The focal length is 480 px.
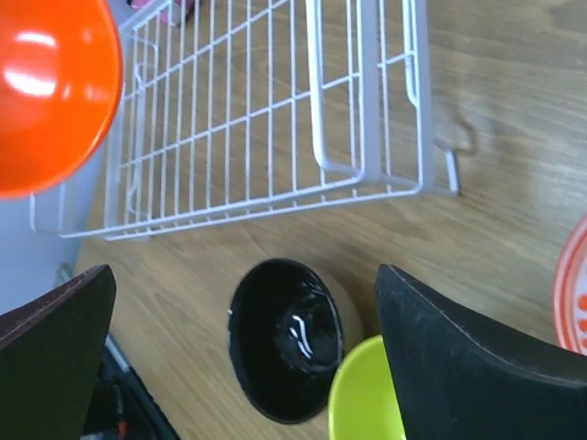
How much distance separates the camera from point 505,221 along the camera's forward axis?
0.292 metres

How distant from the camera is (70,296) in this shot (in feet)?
0.373

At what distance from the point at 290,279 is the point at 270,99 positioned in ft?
0.540

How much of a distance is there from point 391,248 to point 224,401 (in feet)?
0.772

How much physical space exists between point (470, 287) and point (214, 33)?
0.380 m

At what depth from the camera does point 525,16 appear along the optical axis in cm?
29.2

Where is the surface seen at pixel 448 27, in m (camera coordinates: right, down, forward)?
(0.104, -0.130, 0.326)

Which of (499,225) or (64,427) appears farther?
(499,225)

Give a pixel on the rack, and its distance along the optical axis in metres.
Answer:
(272, 76), 0.435 metres

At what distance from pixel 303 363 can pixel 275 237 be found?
0.114m

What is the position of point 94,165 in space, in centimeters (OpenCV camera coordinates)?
(-31.8, -8.7, 74.8)

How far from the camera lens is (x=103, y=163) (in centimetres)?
71.6

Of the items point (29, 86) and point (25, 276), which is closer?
point (29, 86)

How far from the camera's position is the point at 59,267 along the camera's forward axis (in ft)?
2.581

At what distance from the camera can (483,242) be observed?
301mm

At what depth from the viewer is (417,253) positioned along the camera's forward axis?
33.1 cm

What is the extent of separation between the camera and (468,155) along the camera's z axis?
31.1 centimetres

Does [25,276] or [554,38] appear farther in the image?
[25,276]

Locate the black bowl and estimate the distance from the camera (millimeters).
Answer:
(286, 339), 377 millimeters
